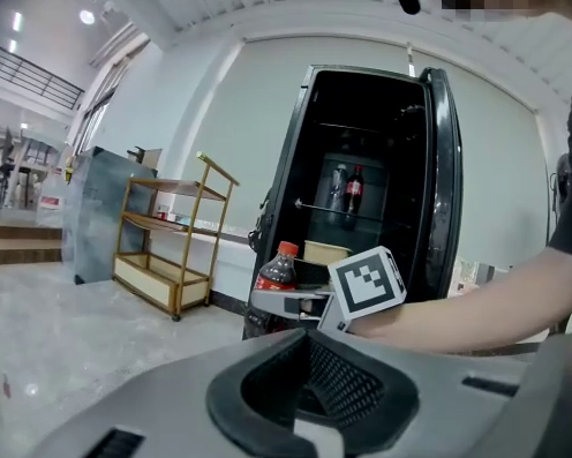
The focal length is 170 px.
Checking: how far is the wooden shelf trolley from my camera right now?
Depth: 116.8 cm.

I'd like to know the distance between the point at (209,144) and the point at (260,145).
Straight line: 48.7 cm.

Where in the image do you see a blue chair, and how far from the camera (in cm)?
I can't find the blue chair in this picture.

